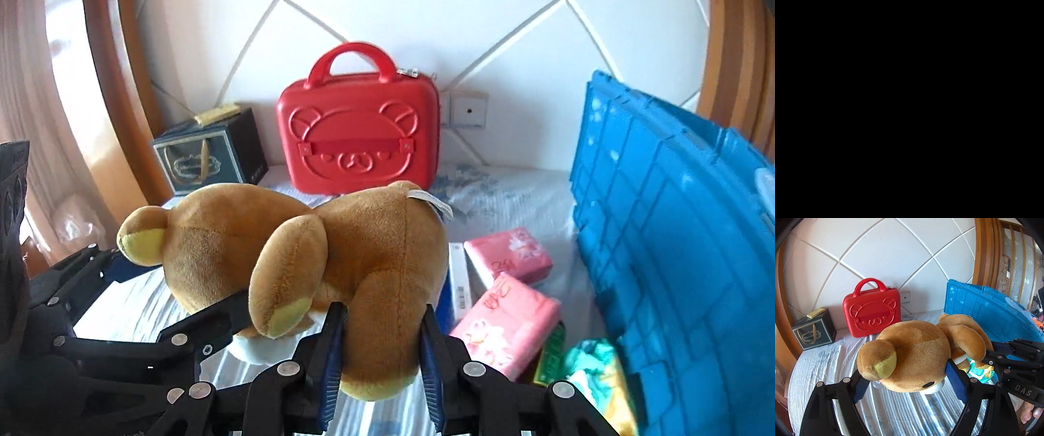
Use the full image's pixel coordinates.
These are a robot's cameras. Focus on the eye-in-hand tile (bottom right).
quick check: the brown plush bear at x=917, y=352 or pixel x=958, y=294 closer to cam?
The brown plush bear at x=917, y=352
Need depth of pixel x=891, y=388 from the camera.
3.8 inches
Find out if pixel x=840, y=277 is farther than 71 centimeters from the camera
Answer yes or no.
No
